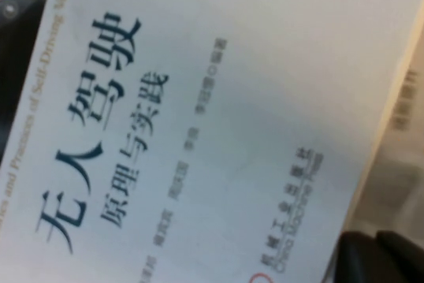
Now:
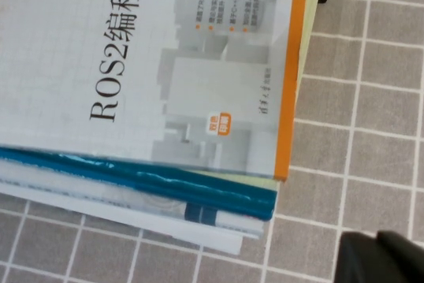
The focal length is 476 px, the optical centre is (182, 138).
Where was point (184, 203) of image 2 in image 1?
out of view
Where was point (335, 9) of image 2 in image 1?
out of view
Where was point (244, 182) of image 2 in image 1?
out of view
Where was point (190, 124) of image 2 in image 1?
out of view
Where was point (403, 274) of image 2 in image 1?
on the gripper
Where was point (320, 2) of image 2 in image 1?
out of view
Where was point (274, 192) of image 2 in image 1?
out of view
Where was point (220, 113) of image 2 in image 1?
out of view
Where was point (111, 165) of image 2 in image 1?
out of view
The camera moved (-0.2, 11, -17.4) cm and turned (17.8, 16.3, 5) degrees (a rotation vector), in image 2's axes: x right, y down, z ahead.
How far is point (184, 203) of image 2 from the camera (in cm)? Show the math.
Match in image 1: out of view, so can't triangulate
Depth by eye ≈ 31.3 cm
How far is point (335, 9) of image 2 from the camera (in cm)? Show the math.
Match in image 1: out of view, so can't triangulate
Depth by eye ≈ 41.0 cm
